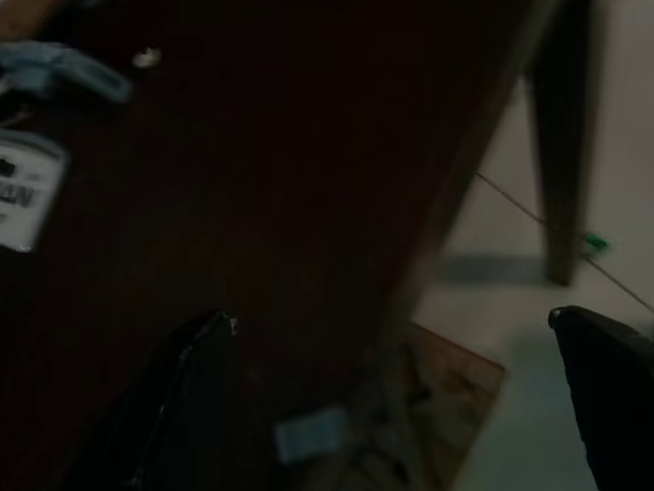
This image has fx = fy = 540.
> Would the spot at [291, 299] be farther from the viewpoint than the spot at [183, 357]?
Yes.
> Find the distance between the spot at [183, 357] and the spot at [133, 58]. I need it in inches.
8.7in.
> Compute the norm of the vector from the spot at [495, 395] to the spot at [342, 160]. I need it in inches.
28.5in.
> Which lies at the greater depth: the spot at [342, 160] or the spot at [495, 395]?
The spot at [495, 395].
> How much distance separates the camera from the spot at [477, 463]? I need it in inches.
31.8in.
